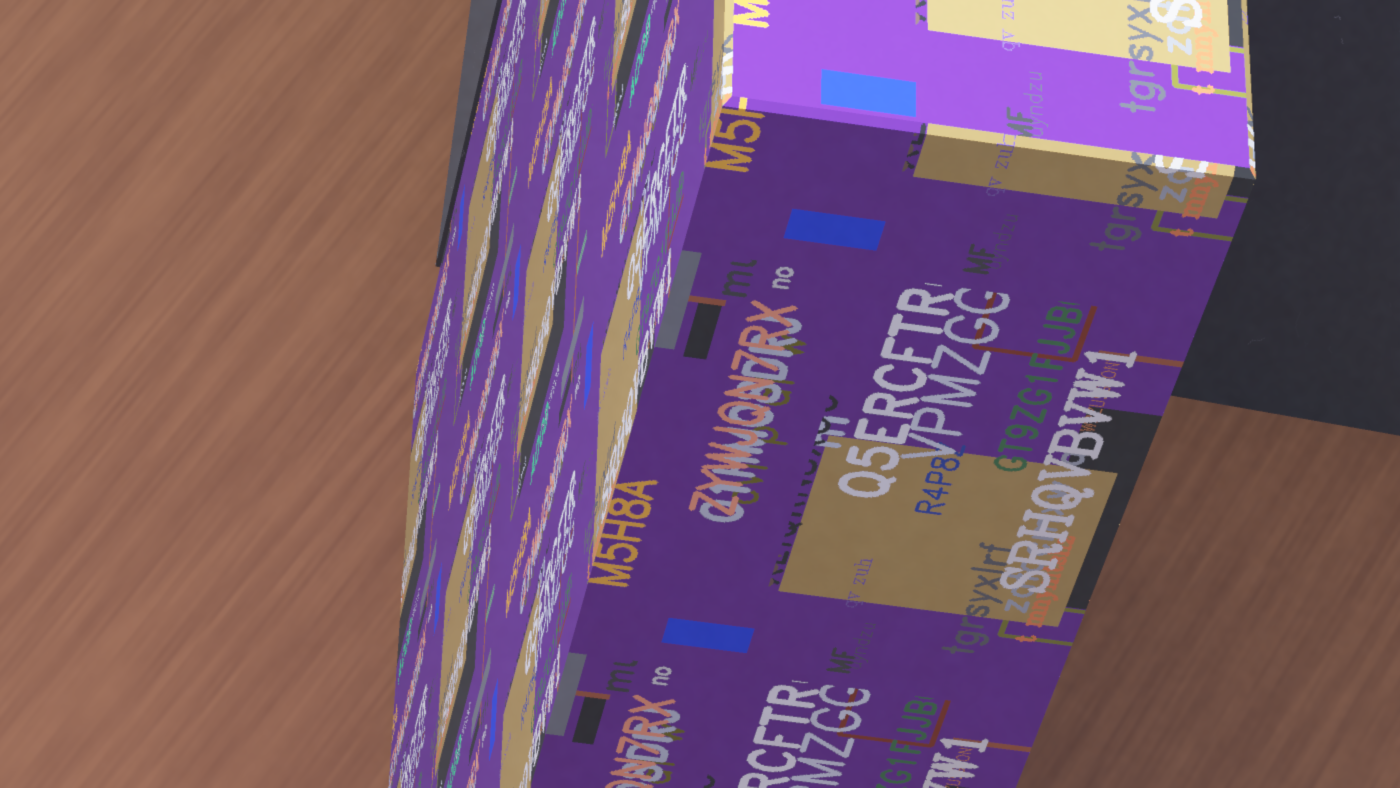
the surface at 1082,214 ↔ the surface at 805,177 distance ... 1.2in.
nearest to cam (the surface at 805,177|the surface at 1226,260) ... The surface at 805,177.
estimated depth of the surface at 1092,187 ... 23.8in.
